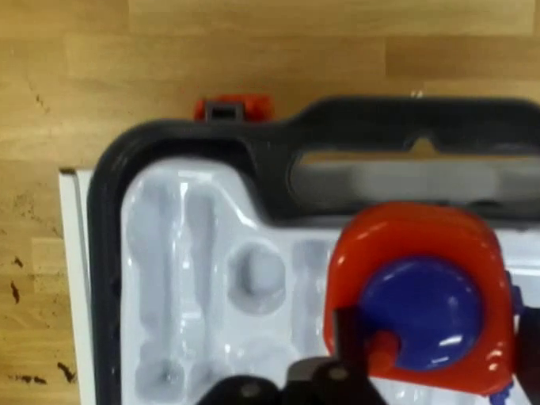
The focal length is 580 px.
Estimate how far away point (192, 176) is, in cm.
24.6
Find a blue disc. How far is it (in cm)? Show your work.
Location: (420, 302)
Opposite edges: (381, 269), (465, 354)
Apparent span = sqrt((465 - 381)**2 + (354 - 269)**2) = 120 px
Physical span ~ 3.3 cm
Depth = focal length * physical span / apparent span = 580 * 3.3 / 120 = 15.9 cm
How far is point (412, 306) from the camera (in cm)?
15.7
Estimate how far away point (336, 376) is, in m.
0.124
